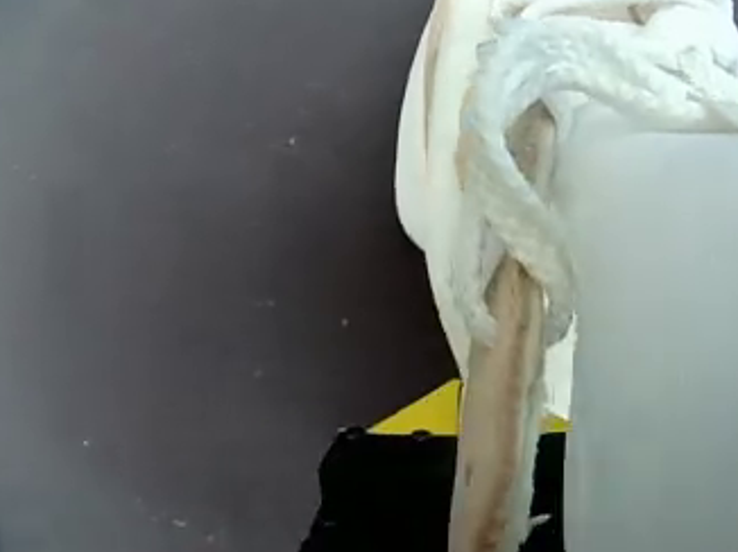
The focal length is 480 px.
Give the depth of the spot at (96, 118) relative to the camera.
18.5 cm

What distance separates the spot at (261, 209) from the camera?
16.9 cm

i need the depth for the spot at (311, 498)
16.1 cm

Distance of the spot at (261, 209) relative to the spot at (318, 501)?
10.6 cm

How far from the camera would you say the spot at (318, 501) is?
16.1 cm

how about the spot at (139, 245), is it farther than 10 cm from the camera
yes

